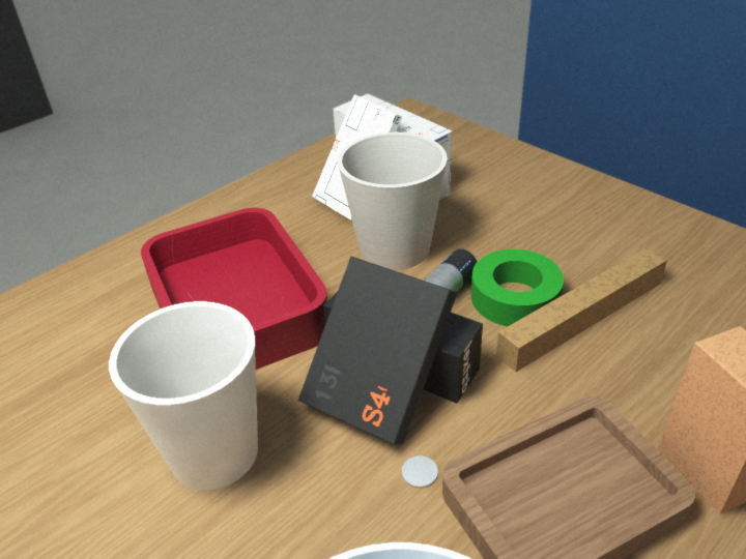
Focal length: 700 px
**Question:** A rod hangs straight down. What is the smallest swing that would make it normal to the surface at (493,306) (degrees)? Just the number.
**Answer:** 90

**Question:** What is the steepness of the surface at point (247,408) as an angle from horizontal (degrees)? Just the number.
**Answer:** 83

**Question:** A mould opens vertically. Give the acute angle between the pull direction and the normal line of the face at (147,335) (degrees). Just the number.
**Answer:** 82

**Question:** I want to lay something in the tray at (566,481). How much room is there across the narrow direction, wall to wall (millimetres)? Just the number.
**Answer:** 59

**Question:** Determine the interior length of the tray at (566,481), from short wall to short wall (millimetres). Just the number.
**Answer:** 87

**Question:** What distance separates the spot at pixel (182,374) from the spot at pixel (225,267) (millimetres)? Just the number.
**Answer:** 138

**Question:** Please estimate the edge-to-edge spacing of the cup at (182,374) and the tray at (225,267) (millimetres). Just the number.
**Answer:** 23

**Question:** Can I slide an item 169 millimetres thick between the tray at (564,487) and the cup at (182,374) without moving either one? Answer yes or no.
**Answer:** No

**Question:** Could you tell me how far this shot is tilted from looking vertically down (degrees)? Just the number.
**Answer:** 51

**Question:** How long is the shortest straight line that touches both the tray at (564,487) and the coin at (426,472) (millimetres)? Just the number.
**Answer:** 5

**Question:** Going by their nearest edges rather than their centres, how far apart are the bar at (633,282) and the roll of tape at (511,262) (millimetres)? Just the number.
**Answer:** 3

